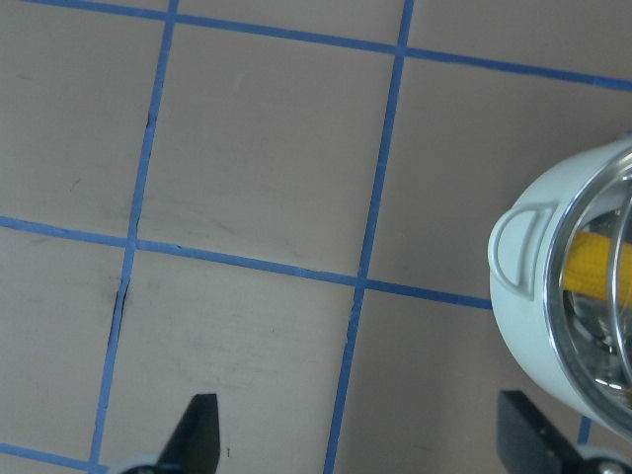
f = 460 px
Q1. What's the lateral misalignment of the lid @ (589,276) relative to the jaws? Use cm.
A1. It comes to 19.9 centimeters to the right.

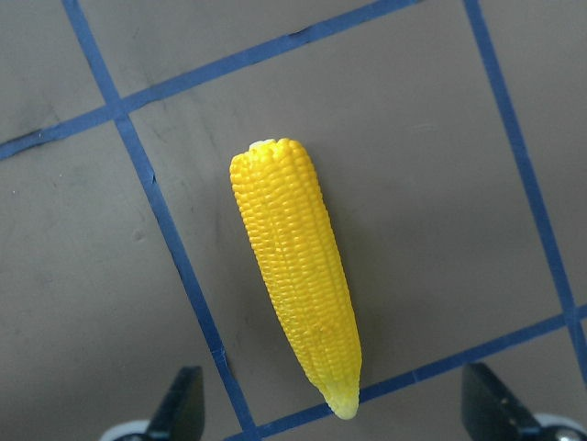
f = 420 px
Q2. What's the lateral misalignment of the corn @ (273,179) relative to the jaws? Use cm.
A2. It comes to 2.5 centimeters to the left.

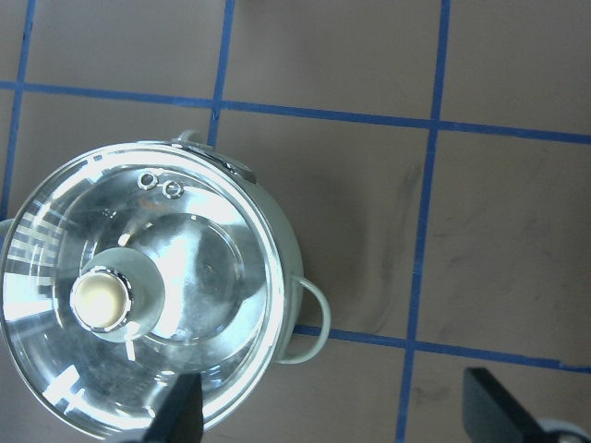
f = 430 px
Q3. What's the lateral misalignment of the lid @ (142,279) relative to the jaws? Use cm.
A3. It comes to 12.4 centimeters to the left.

